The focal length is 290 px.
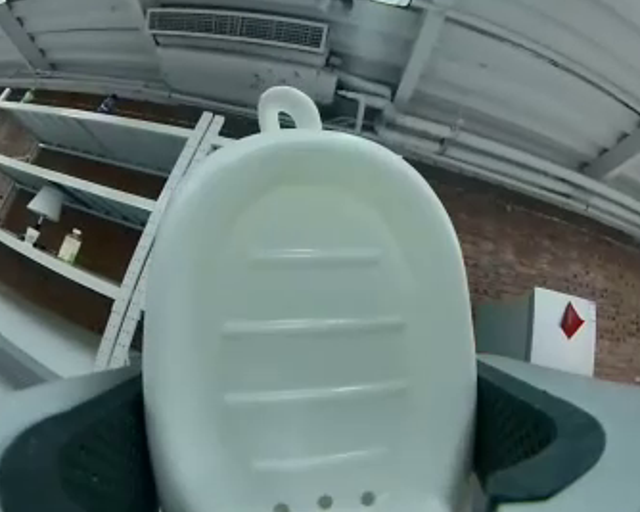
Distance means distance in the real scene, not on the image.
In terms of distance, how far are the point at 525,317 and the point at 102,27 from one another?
12.006 feet

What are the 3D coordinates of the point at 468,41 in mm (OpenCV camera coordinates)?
(914, -1263, 1349)

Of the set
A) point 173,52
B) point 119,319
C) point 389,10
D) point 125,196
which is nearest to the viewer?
point 119,319

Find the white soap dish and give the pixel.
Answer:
(311, 369)

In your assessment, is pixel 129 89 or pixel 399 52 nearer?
pixel 399 52

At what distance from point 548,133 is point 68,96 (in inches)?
171.59

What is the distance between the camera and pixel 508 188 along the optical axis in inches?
82.59

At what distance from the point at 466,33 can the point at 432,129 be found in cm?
63.1

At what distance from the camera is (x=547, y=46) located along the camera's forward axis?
1183 mm

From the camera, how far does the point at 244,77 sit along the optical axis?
5.473ft

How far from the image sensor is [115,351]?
1.010 m

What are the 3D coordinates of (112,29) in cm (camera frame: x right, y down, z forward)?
(-175.0, -184.2, 163.8)

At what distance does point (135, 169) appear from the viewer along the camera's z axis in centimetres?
185.9

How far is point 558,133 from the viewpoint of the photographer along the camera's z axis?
1.771 meters

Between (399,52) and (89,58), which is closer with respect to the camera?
(399,52)

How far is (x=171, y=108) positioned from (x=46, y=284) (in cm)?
168.4

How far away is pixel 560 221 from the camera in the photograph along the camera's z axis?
6.802ft

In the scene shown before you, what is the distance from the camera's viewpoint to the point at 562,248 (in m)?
2.013
